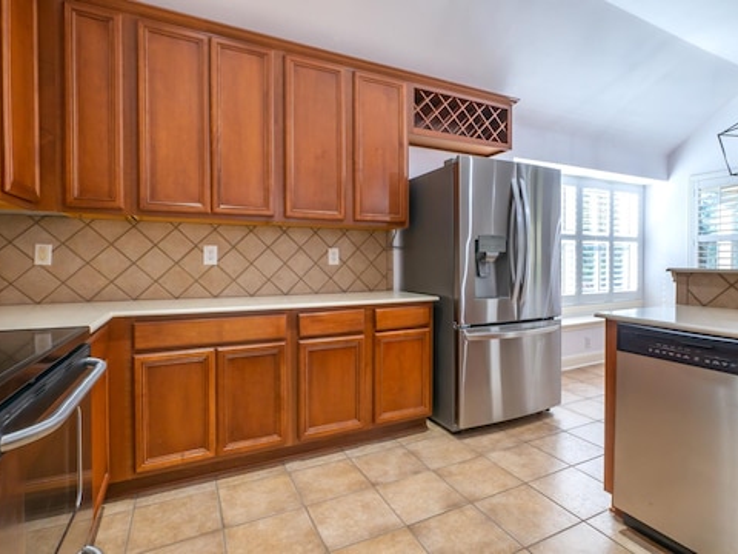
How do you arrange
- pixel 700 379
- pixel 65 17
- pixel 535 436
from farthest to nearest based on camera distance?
pixel 535 436, pixel 65 17, pixel 700 379

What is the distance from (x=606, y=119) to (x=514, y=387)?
3.01m

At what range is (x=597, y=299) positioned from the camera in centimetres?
446

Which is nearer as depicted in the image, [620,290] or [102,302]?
[102,302]

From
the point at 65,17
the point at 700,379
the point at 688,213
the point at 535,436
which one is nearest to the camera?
the point at 700,379

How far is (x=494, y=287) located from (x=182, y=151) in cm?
200

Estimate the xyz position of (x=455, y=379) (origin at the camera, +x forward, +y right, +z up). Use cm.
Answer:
(255, 57, -66)

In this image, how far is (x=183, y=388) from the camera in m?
2.09

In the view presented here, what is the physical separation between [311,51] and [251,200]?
0.97 meters

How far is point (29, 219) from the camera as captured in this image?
7.69ft

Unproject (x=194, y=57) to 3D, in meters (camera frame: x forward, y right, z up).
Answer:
(2.28, -0.92, 1.18)

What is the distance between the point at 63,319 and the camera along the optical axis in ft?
5.86

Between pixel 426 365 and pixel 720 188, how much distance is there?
13.4ft

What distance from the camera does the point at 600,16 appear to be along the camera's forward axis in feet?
8.98

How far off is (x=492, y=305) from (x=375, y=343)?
0.80 metres

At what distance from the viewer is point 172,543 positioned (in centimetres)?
170

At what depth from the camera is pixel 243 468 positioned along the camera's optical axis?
2278 mm

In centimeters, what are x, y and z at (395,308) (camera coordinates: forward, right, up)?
(253, 18, -20)

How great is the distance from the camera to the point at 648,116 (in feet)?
13.0

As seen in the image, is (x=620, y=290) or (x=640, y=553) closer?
(x=640, y=553)

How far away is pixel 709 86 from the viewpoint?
3753mm

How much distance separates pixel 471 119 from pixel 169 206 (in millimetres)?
2161

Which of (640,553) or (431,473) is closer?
(640,553)
